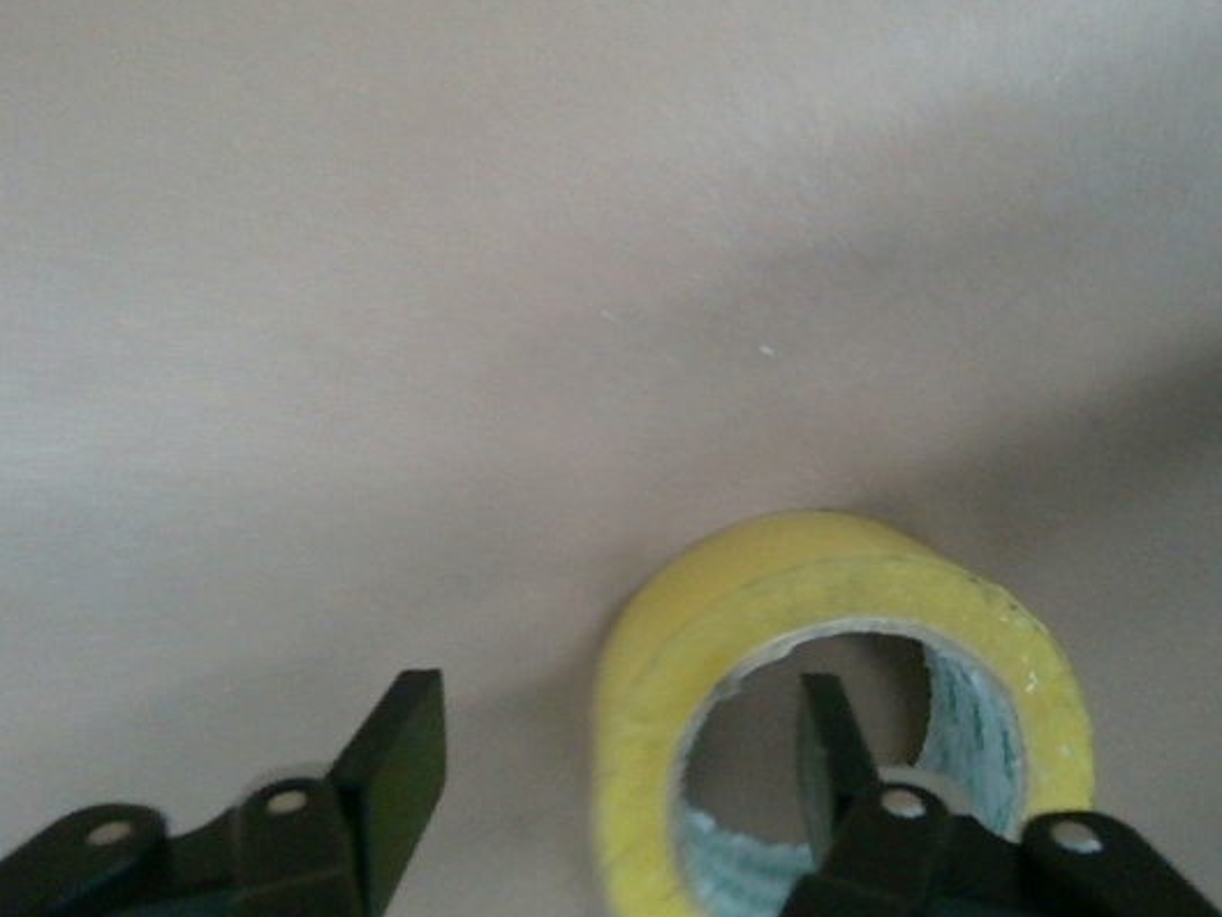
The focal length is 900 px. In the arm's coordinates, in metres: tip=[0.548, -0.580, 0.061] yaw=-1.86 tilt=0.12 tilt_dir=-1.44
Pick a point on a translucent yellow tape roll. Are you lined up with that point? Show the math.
Translucent yellow tape roll: at (776, 582)
Where the gripper would land: (613, 709)
Error right in the image ~ 0.034 m
Error up in the image ~ 0.026 m
Image right, in the arm's axes = (cos(yaw), sin(yaw)) = (cos(-1.86), sin(-1.86)) = (-0.285, -0.958)
Image up, in the arm's axes = (-sin(yaw), cos(yaw)) = (0.958, -0.285)
Move = error right * image right + error up * image up = 0.034 * (-0.285, -0.958) + 0.026 * (0.958, -0.285) = (0.015, -0.040) m
New position = tip + move = (0.548, -0.580) + (0.015, -0.040) = (0.563, -0.620) m
Distance to move = sqrt(0.015**2 + (-0.040)**2) = 0.043 m
Lined up (within 0.02 m)? 0.043 >= 0.02, so no
